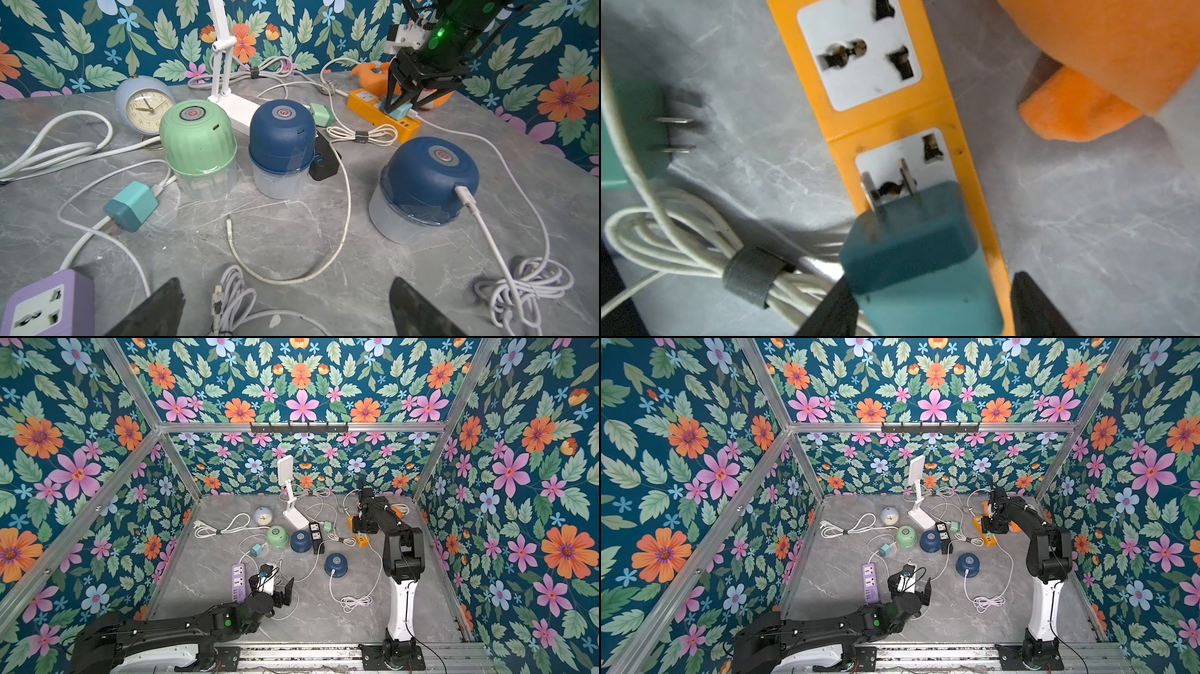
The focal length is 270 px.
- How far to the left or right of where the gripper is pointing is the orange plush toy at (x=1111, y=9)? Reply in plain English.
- 1.9 inches to the right, roughly.
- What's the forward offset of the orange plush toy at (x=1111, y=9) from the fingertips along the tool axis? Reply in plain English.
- It's 0.6 inches.
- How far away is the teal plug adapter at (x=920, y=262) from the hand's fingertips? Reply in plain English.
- Roughly 1.0 inches.
